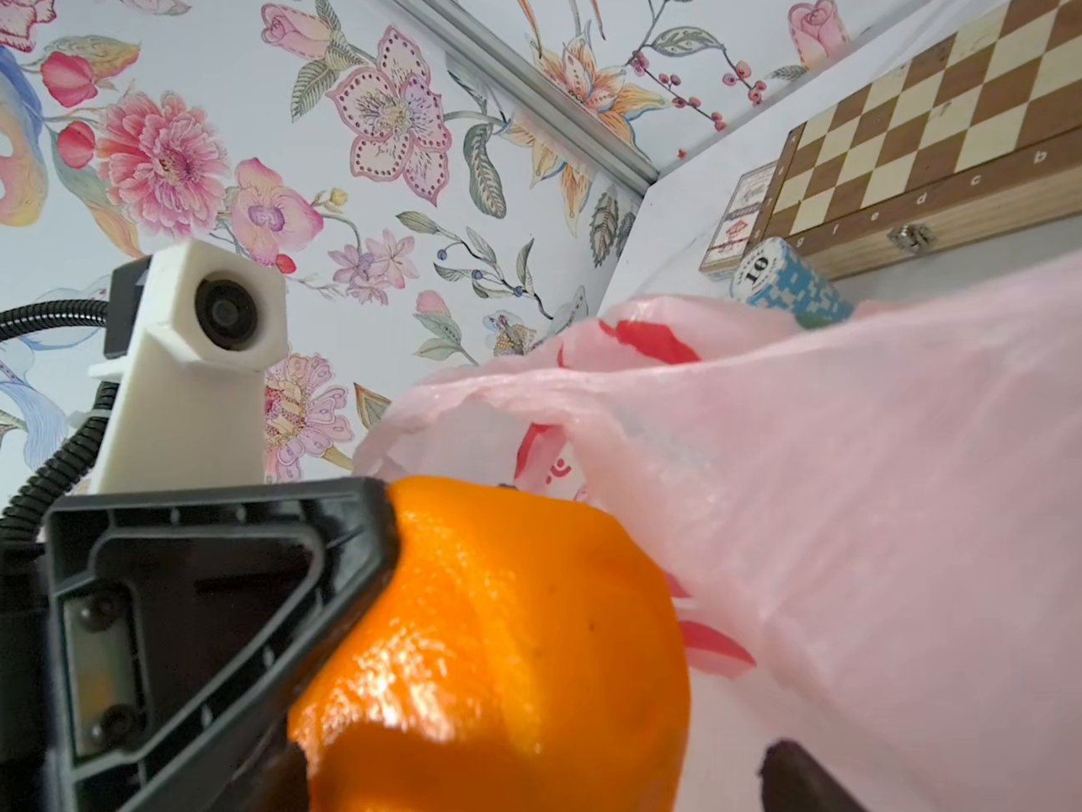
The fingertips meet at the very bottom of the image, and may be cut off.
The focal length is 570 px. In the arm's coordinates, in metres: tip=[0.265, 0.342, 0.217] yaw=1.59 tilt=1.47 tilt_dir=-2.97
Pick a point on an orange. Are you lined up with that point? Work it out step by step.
Orange: pixel (501, 672)
Where the gripper would land, going straight down: (521, 773)
Error right in the picture ≈ 0.017 m (measured parallel to the ground, though from here the point appears left of the landing spot)
Error up in the picture ≈ 0.003 m
Picture right, in the arm's axes = (cos(yaw), sin(yaw)) = (cos(1.59), sin(1.59)) = (-0.019, 1.000)
Picture up, in the arm's axes = (-sin(yaw), cos(yaw)) = (-1.000, -0.019)
Move = error right × picture right + error up × picture up = 0.017 × (-0.019, 1.000) + 0.003 × (-1.000, -0.019) = (-0.003, 0.017) m
Goal = tip + move = (0.265, 0.342) + (-0.003, 0.017) = (0.262, 0.359) m
Length of the move = √((-0.003)² + 0.017²) = 0.017 m
Lined up (within 0.02 m)? 0.017 < 0.02, so yes
